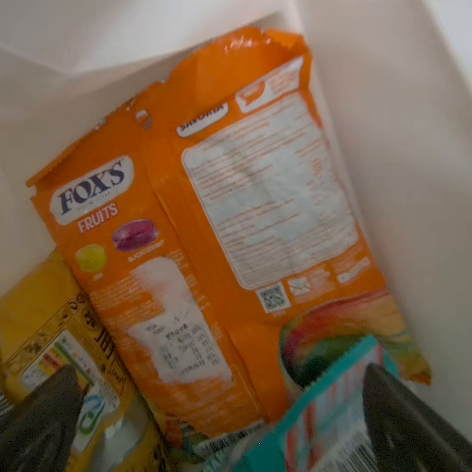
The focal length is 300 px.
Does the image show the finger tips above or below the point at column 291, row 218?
Below

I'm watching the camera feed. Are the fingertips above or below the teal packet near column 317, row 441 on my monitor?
Above

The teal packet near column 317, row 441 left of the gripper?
Nope

